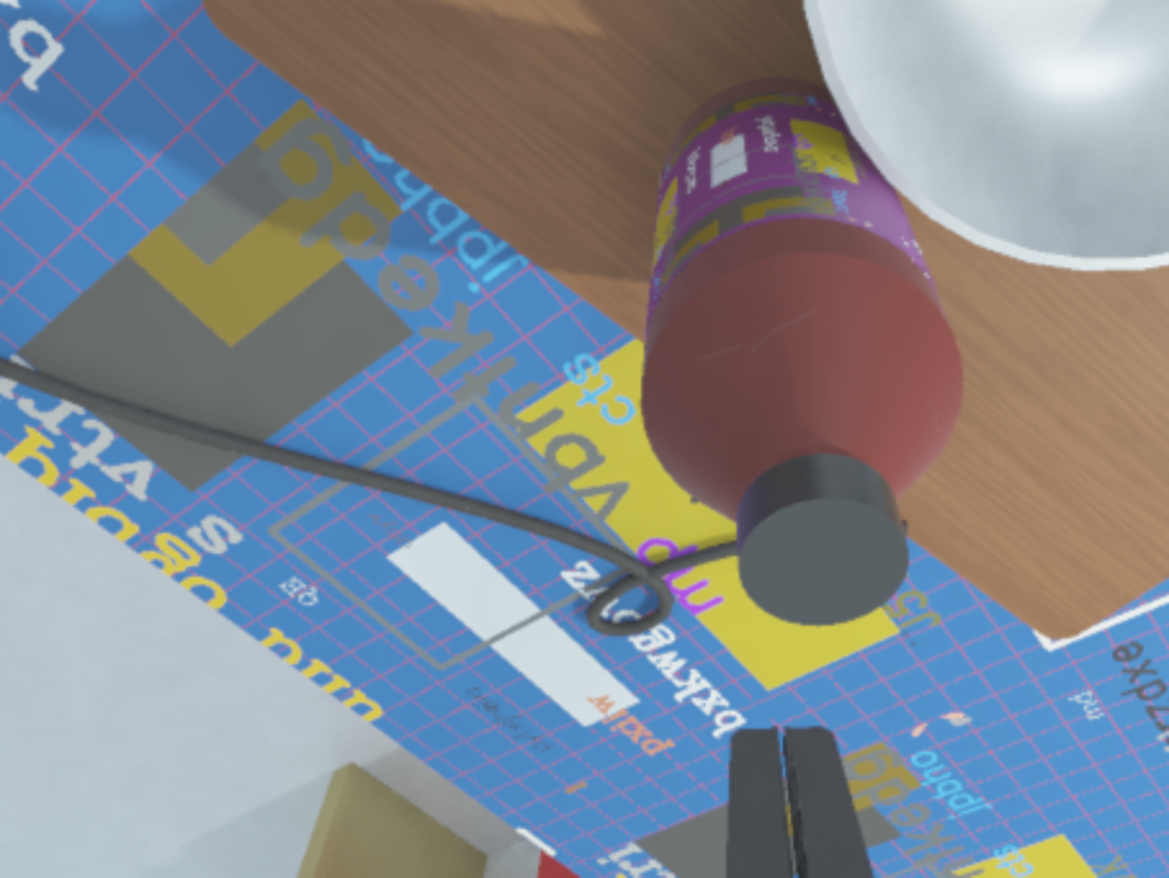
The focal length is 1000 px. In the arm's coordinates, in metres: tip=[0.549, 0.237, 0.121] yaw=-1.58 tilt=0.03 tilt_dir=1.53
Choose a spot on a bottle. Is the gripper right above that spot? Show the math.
Bottle: at (794, 348)
Spot straight below the gripper: (764, 522)
Gap right in the picture ~ 0.008 m
Gap up in the picture ~ 0.013 m
Picture right, in the arm's axes = (cos(yaw), sin(yaw)) = (cos(-1.58), sin(-1.58)) = (-0.009, -1.000)
Picture up, in the arm's axes = (-sin(yaw), cos(yaw)) = (1.000, -0.009)
Move = gap right * picture right + gap up * picture up = 0.008 * (-0.009, -1.000) + 0.013 * (1.000, -0.009) = (0.013, -0.008) m
Goal = tip + move = (0.549, 0.237) + (0.013, -0.008) = (0.562, 0.229) m
Length of the move = sqrt(0.013**2 + (-0.008)**2) = 0.015 m
Lined up (within 0.02 m)? 0.015 < 0.02, so yes
